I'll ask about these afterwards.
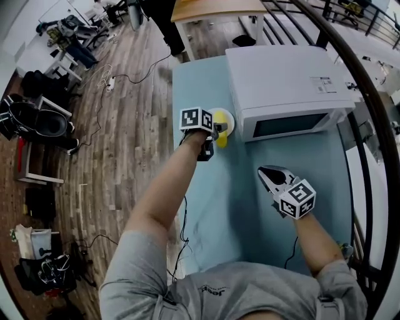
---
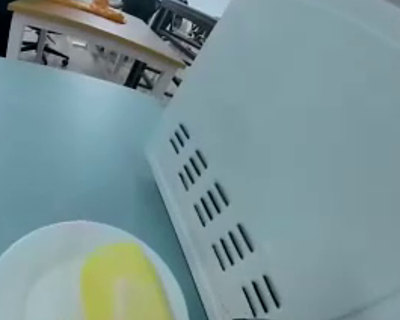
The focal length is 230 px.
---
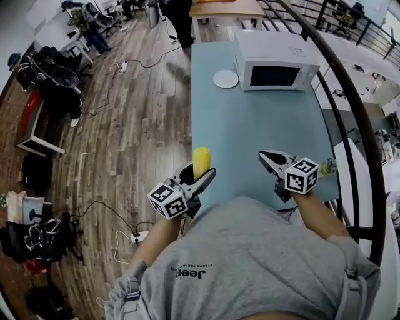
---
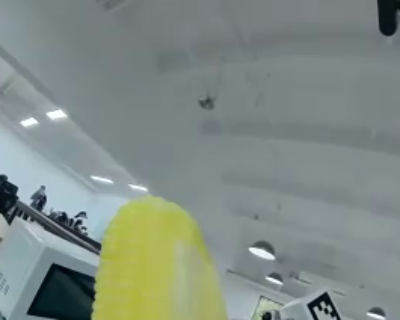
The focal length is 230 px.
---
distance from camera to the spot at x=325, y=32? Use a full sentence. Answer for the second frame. Measured from the camera, the spot at x=325, y=32 is 14.2 centimetres away.
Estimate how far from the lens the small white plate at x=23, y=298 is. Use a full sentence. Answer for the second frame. The small white plate at x=23, y=298 lies at roughly 9.6 centimetres from the camera.
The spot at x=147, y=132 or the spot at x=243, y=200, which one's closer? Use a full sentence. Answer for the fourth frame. When the spot at x=243, y=200 and the spot at x=147, y=132 are compared by distance to the camera, the closer is the spot at x=147, y=132.
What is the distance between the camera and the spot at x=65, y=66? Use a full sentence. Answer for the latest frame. The distance between the lens and the spot at x=65, y=66 is 220.2 centimetres.
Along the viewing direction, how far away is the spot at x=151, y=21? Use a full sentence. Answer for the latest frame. Looking through the camera, the spot at x=151, y=21 is about 273.0 centimetres away.
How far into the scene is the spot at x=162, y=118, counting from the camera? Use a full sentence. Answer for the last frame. Measured from the camera, the spot at x=162, y=118 is 362.5 centimetres away.
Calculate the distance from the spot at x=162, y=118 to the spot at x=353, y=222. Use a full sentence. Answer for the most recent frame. The real-world distance between the spot at x=162, y=118 and the spot at x=353, y=222 is approximately 417.4 centimetres.
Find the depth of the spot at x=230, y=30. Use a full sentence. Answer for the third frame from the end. The photo places the spot at x=230, y=30 at a depth of 21.0 centimetres.
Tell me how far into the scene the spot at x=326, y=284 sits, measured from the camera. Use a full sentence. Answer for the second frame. The estimated depth of the spot at x=326, y=284 from the camera is 11.0 centimetres.
